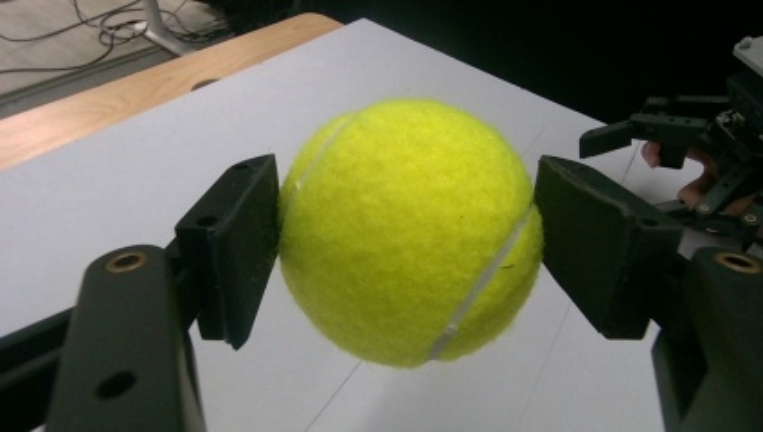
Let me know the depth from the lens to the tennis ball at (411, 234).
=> about 86 mm
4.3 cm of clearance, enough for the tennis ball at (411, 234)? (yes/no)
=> no
